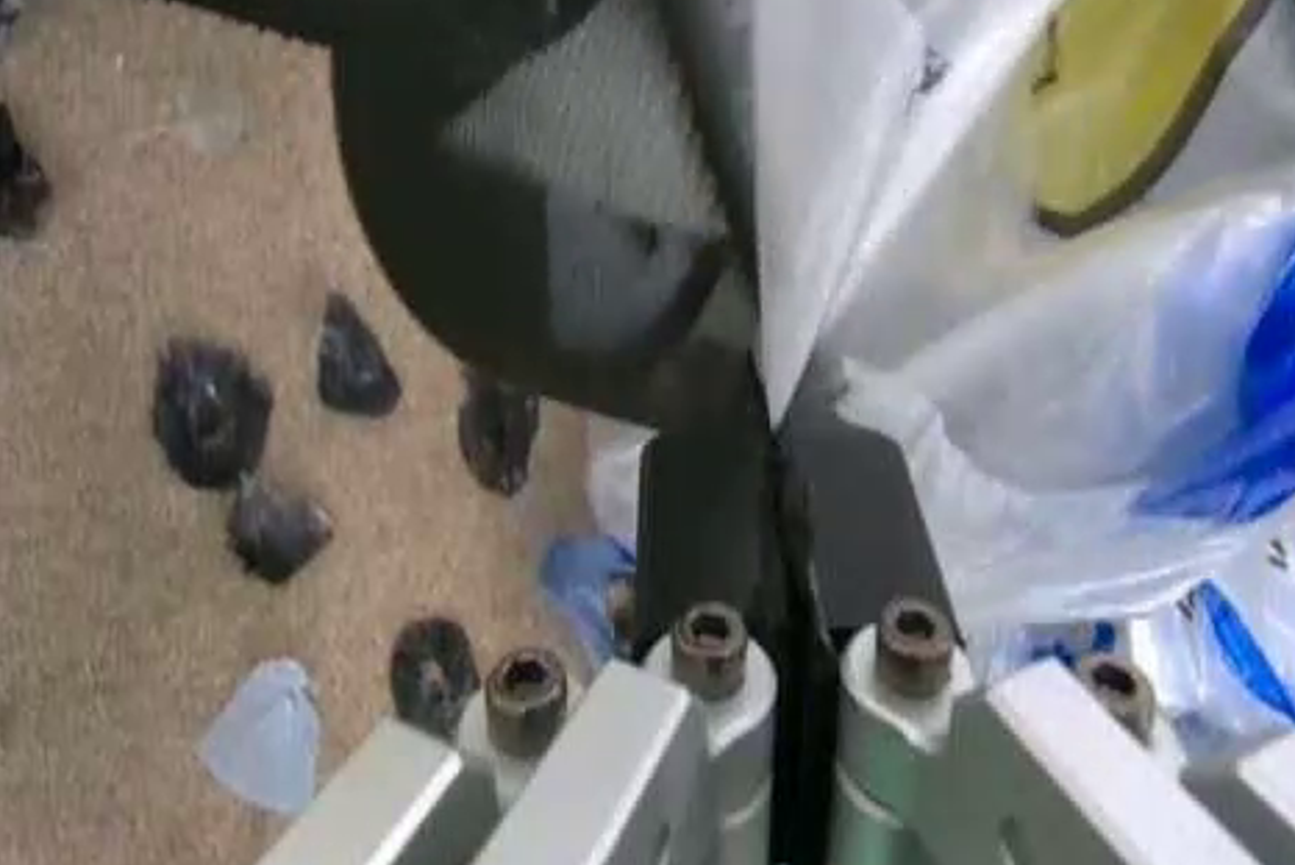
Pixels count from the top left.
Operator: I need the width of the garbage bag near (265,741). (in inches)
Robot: 2.0 in.
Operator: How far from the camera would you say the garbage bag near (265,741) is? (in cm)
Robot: 42.7 cm.
